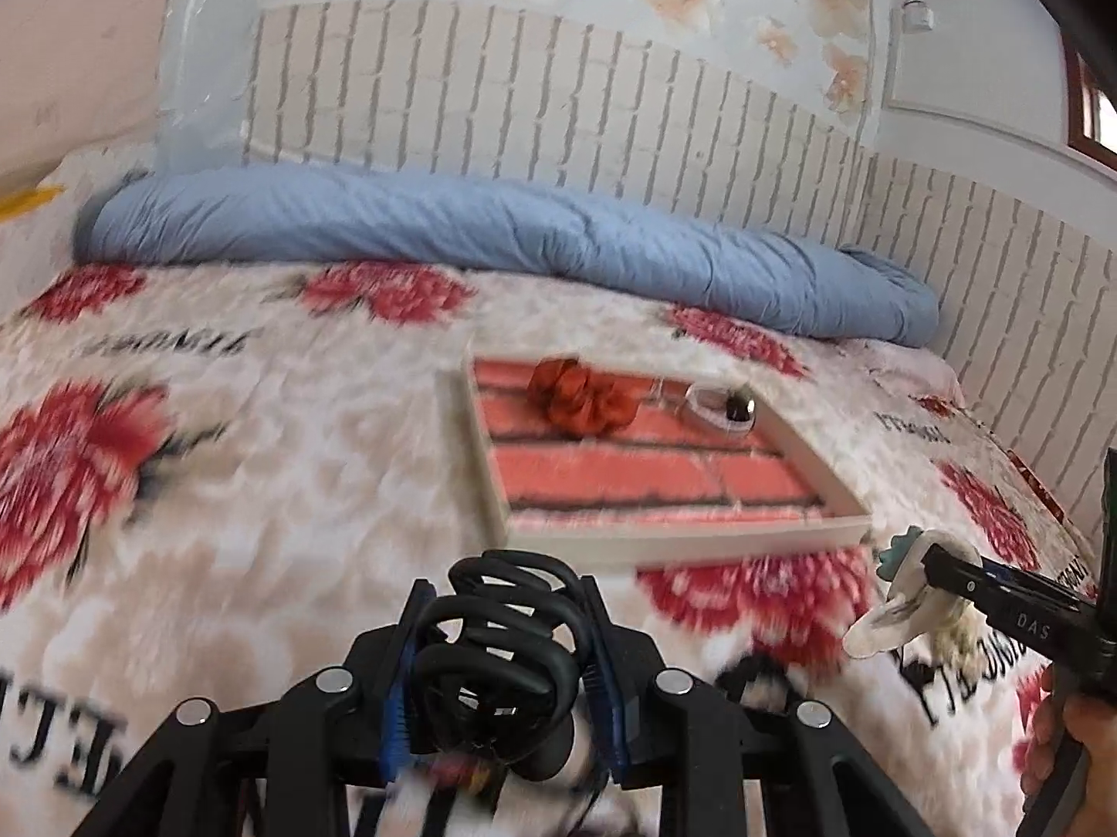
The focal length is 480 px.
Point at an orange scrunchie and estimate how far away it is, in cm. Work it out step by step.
Position in the image: (581, 399)
Edges: (532, 376), (628, 424)
Span in the image = sqrt((628 - 532)^2 + (424 - 376)^2) = 107 px
True span: about 9.0 cm
Distance from the camera = focal length * true span / span in the image = 480 * 9.0 / 107 = 40.4 cm
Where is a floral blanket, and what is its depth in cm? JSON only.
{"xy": [161, 487], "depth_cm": 26.5}
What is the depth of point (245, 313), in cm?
51.2
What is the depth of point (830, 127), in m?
0.899
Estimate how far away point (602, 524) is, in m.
0.313
